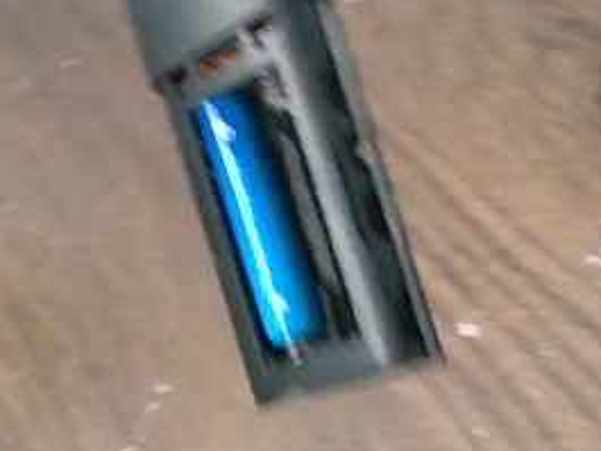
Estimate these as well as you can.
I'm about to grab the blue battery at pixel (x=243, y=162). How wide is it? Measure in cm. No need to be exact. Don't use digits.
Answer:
One centimetre.
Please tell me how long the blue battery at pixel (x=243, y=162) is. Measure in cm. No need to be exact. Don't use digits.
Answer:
Four centimetres.
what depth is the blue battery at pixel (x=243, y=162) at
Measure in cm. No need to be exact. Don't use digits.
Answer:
Fifteen centimetres.
